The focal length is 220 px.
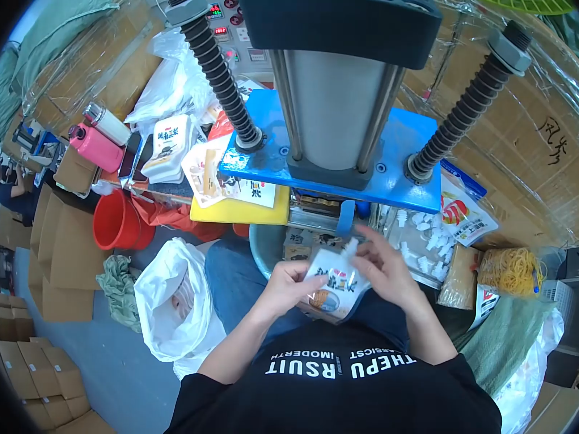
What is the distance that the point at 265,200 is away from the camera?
0.418 meters

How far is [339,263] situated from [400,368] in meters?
0.184

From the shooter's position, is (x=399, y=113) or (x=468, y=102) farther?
(x=399, y=113)

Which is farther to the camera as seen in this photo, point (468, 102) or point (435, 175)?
point (435, 175)

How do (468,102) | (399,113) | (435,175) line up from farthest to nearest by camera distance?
(399,113) > (435,175) > (468,102)

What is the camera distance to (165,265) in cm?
70.3

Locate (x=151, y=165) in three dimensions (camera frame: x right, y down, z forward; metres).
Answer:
(-0.334, -0.122, 0.454)

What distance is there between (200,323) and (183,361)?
188mm

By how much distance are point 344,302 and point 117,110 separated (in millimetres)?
874

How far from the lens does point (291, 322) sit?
45.5cm

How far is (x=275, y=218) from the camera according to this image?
1.381ft

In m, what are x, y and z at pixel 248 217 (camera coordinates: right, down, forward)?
(-0.079, 0.001, 0.428)

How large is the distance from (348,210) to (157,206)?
2.574 ft

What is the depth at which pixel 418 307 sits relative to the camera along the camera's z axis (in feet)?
0.871

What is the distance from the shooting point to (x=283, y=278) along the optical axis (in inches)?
12.86

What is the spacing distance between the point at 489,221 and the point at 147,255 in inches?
60.90

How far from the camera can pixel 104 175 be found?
574 mm

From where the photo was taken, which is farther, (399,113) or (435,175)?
(399,113)

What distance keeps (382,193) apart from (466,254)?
0.316m

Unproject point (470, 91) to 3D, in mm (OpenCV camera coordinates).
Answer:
(108, -76, 85)

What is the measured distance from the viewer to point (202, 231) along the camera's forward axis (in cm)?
110.6

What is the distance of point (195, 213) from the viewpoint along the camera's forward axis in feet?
1.464

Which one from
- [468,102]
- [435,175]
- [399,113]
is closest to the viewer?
[468,102]
